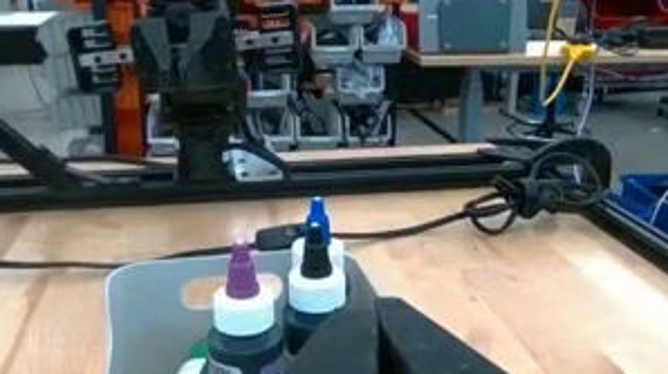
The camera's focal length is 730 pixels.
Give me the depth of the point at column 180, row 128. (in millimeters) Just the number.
740
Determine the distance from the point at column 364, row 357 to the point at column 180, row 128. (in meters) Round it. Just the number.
0.68
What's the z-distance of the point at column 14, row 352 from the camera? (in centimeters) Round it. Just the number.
46
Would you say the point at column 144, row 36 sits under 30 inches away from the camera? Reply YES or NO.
YES
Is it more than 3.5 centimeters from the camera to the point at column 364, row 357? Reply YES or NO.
YES
